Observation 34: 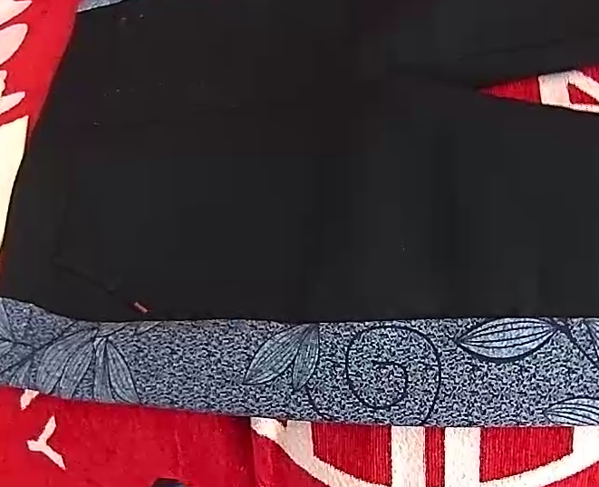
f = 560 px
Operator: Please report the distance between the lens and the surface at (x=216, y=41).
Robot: 36.5 centimeters
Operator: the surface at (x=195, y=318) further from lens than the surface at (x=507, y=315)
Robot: yes
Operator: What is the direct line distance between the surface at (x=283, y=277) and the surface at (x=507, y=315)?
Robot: 11.3 centimeters
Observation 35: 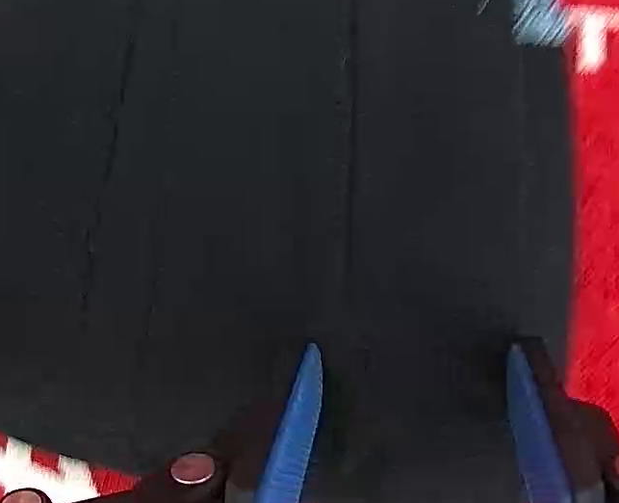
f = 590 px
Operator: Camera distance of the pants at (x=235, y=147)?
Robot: 15.9 centimeters
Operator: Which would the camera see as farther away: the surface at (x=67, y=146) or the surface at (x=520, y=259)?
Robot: the surface at (x=67, y=146)
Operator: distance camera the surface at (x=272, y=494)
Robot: 8.6 centimeters
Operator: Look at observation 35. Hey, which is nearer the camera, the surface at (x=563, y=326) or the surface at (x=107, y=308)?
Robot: the surface at (x=563, y=326)
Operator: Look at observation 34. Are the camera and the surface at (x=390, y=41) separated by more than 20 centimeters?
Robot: yes
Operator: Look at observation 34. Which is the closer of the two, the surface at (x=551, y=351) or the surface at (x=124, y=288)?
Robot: the surface at (x=551, y=351)
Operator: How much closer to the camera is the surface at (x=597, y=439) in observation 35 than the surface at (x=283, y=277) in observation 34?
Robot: 20.2 centimeters
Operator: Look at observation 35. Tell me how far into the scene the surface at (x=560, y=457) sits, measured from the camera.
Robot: 8.1 centimeters
